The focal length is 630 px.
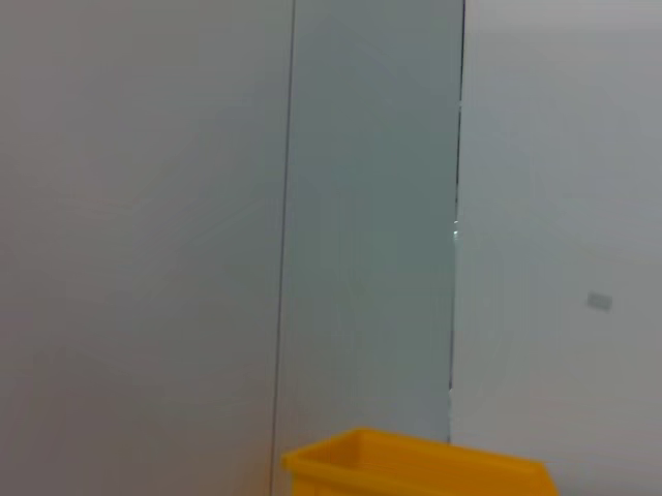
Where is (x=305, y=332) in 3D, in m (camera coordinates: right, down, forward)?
(-0.019, 0.084, 0.648)

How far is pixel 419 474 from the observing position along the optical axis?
60.8cm

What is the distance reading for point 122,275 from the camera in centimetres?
47.2

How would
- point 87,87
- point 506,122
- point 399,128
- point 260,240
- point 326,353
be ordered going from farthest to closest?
point 506,122, point 399,128, point 326,353, point 260,240, point 87,87

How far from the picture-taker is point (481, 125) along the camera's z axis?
95.2 cm

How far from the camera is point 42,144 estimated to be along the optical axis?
1.379 ft

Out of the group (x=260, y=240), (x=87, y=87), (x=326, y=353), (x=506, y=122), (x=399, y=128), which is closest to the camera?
(x=87, y=87)

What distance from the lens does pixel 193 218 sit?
0.523 metres

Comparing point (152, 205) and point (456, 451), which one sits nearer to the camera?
point (152, 205)

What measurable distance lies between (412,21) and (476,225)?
309 millimetres

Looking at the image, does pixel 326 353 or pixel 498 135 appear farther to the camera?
pixel 498 135

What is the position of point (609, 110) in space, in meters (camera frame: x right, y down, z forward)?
(0.394, -0.195, 0.878)

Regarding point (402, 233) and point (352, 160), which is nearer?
point (352, 160)

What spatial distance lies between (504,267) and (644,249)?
0.183 meters

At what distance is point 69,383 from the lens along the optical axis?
44.2 centimetres

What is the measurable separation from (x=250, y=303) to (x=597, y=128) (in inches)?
22.94

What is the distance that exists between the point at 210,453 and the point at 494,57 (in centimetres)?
71.2

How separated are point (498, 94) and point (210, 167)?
56.6 centimetres

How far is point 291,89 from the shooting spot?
2.048 ft

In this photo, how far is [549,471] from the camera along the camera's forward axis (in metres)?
0.880

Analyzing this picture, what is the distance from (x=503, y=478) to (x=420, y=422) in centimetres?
29.7

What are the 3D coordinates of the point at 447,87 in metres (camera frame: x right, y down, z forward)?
(0.179, -0.239, 0.921)

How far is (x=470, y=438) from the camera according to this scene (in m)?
0.926
